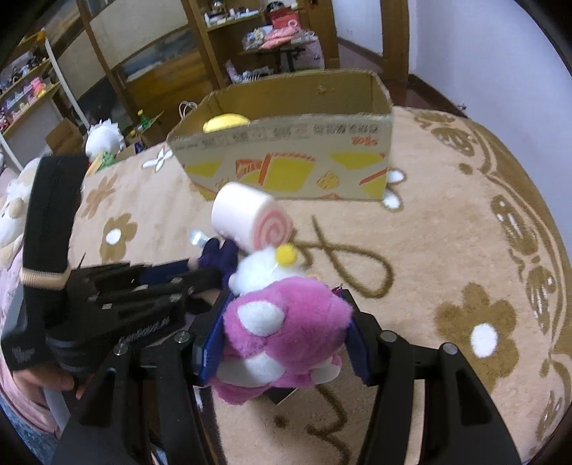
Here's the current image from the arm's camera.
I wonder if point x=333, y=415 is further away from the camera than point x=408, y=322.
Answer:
Nope
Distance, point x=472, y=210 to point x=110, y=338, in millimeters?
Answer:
341
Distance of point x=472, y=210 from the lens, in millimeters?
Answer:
195
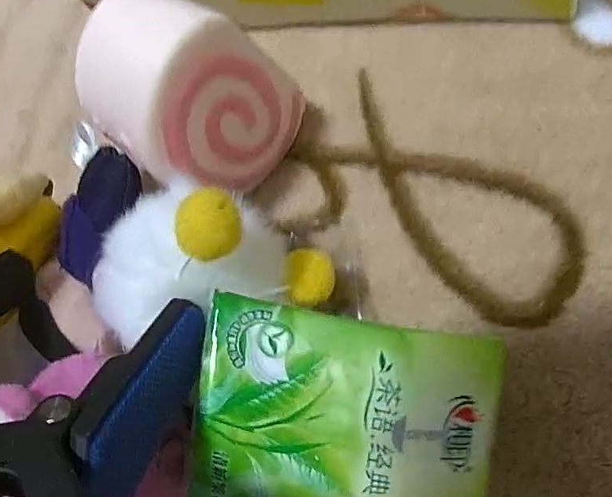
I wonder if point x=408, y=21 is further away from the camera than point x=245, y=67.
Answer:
Yep
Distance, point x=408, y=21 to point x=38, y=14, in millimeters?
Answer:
319
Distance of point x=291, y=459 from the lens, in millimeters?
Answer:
98
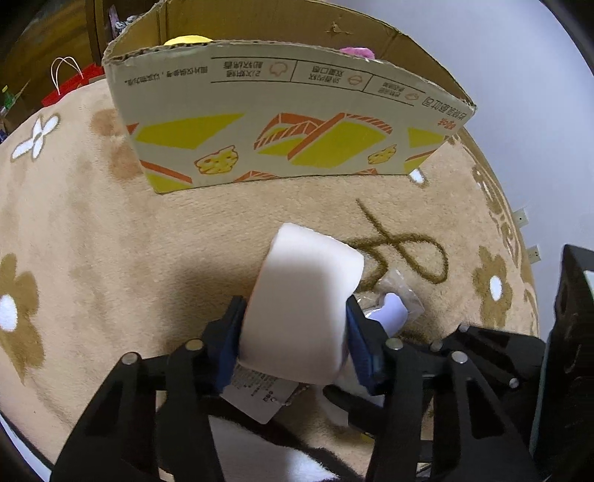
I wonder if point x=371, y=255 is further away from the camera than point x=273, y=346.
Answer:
Yep
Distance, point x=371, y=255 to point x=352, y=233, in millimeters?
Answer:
22
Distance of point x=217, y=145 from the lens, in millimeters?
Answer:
116
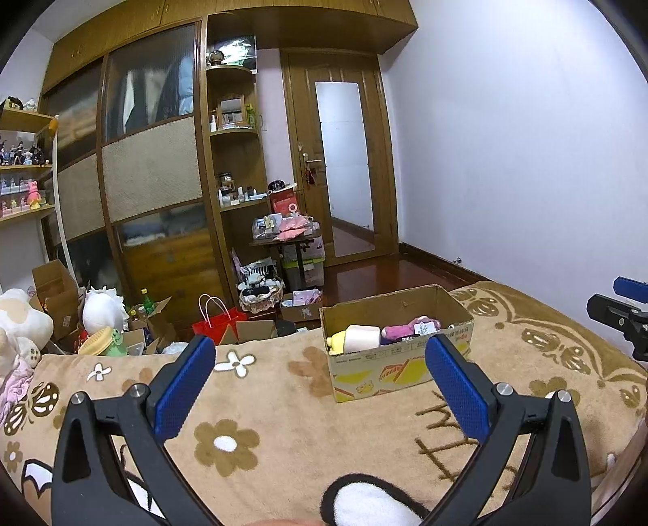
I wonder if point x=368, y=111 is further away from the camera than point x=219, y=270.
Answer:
Yep
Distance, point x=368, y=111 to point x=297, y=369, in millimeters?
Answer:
2184
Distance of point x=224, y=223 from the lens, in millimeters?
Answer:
1366
